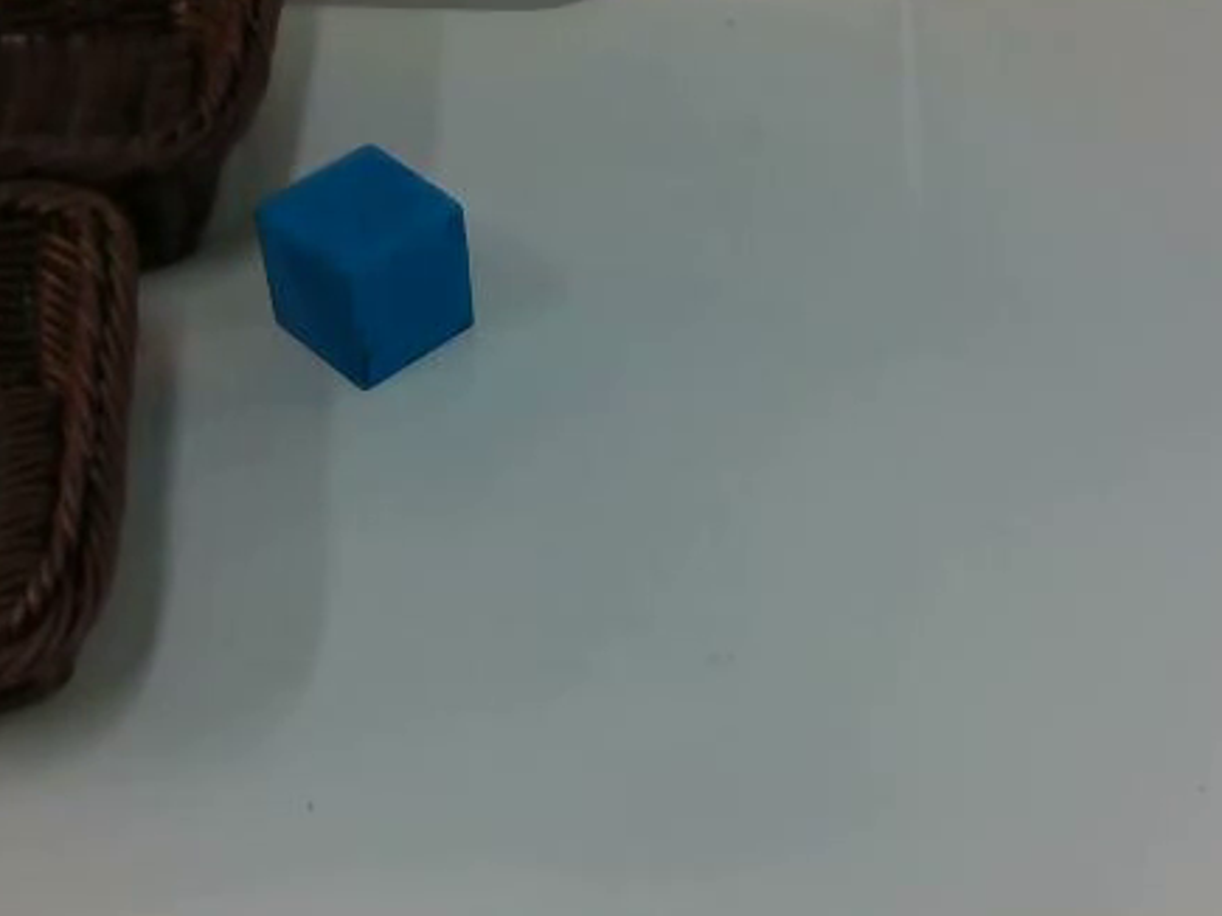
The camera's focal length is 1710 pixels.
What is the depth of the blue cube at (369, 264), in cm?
54.3
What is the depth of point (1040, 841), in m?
0.45
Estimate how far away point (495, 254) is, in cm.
61.5
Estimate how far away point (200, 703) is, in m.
0.49
